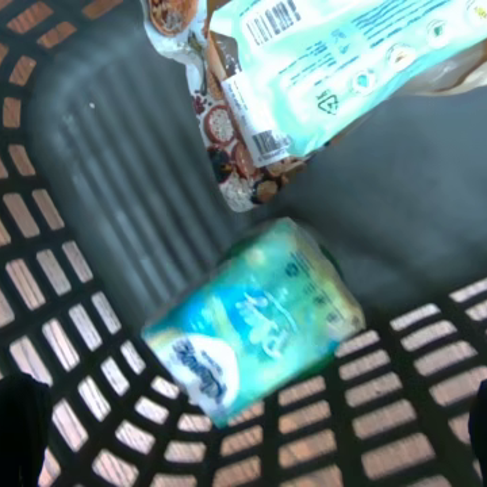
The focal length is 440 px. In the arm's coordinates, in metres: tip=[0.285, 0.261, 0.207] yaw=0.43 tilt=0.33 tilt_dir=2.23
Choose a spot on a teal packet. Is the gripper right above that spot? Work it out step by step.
Teal packet: pixel (260, 325)
Spot straight below the gripper: (266, 311)
Error right in the picture ~ -0.002 m
Error up in the picture ~ -0.006 m
Picture right, in the arm's axes = (cos(yaw), sin(yaw)) = (cos(0.43), sin(0.43)) = (0.909, 0.417)
Picture up, in the arm's axes = (-sin(yaw), cos(yaw)) = (-0.417, 0.909)
Move = error right * picture right + error up * picture up = -0.002 * (0.909, 0.417) + (-0.006) * (-0.417, 0.909) = (0.001, -0.006) m
New position = tip + move = (0.285, 0.261) + (0.001, -0.006) = (0.286, 0.255) m
Distance to move = sqrt(0.001**2 + (-0.006)**2) = 0.006 m
Lined up (within 0.02 m)? 0.006 < 0.02, so yes
